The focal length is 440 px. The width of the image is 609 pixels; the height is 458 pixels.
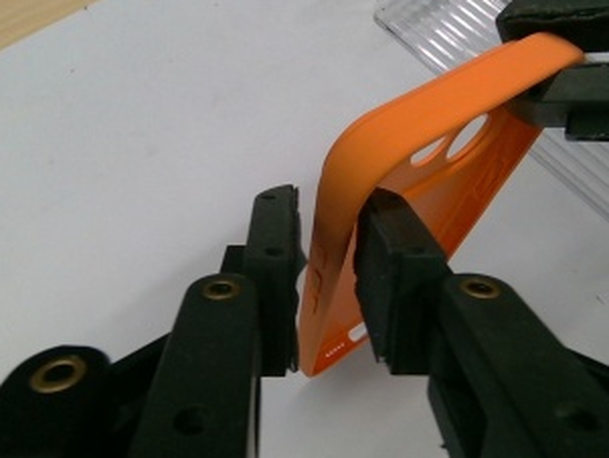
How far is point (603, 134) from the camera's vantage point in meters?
0.101

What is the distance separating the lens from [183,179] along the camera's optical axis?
0.271 meters

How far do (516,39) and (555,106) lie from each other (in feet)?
0.075

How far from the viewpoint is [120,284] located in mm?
245

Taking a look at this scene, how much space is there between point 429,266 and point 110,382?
0.052 m

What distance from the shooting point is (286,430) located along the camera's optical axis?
218mm

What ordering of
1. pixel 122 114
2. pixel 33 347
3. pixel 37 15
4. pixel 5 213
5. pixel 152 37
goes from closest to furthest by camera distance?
pixel 33 347 → pixel 5 213 → pixel 122 114 → pixel 152 37 → pixel 37 15

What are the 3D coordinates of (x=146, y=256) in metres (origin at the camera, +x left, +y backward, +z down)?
(0.091, -0.252, 0.016)

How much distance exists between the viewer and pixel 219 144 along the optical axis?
0.922ft

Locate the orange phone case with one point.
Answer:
(415, 199)

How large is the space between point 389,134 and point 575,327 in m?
0.221

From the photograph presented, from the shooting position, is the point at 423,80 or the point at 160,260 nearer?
the point at 160,260

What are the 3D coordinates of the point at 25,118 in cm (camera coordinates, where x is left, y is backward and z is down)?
(18.7, -28.8, -7.4)

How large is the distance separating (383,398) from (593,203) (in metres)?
0.173

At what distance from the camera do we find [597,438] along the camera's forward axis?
0.045 meters

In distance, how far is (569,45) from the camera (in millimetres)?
99

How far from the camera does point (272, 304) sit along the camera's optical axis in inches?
3.00

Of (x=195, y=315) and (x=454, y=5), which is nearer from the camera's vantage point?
(x=195, y=315)
